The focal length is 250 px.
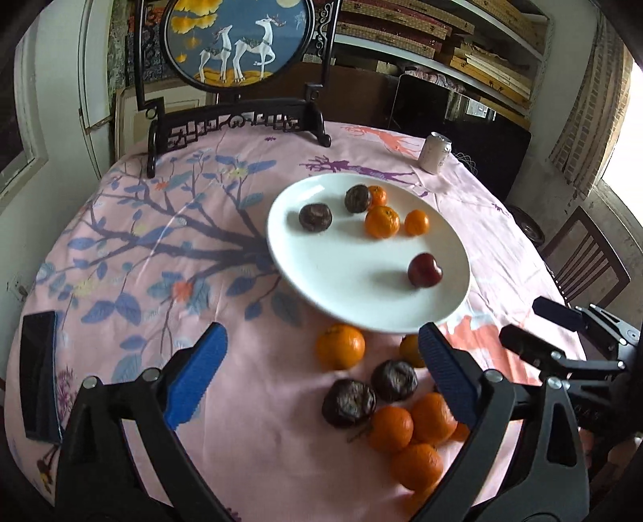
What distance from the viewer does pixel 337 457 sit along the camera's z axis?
0.146 metres

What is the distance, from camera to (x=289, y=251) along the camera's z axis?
26.6 centimetres

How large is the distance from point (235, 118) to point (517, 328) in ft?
1.846

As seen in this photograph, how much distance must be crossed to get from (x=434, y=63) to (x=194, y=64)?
122.2 centimetres

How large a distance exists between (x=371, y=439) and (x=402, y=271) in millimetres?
196

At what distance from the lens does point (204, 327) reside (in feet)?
0.670

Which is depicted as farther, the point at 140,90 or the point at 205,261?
the point at 140,90

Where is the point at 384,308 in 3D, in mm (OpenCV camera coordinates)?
(66, 56, 248)

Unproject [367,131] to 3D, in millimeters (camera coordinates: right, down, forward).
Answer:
(132, -357, 642)

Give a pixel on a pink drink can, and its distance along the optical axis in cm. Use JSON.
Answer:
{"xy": [435, 153], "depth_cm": 48.2}

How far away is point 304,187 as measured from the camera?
326mm

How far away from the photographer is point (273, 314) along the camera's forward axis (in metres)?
0.229

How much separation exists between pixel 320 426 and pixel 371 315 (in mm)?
117

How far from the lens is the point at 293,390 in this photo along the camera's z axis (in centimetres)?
18.3

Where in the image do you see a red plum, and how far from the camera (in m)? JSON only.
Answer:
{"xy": [425, 270], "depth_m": 0.256}

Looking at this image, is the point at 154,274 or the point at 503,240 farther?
the point at 503,240

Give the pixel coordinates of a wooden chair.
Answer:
(587, 265)

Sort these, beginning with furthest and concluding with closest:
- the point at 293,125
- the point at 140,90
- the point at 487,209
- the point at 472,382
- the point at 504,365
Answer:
the point at 293,125
the point at 487,209
the point at 140,90
the point at 504,365
the point at 472,382

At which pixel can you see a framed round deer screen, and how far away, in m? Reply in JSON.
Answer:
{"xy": [237, 117], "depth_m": 0.444}

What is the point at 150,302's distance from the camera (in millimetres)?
208

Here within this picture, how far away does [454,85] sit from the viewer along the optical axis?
105.4cm

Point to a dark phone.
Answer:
[38, 372]

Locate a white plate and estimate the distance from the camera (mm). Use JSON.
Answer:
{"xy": [346, 289], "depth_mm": 256}
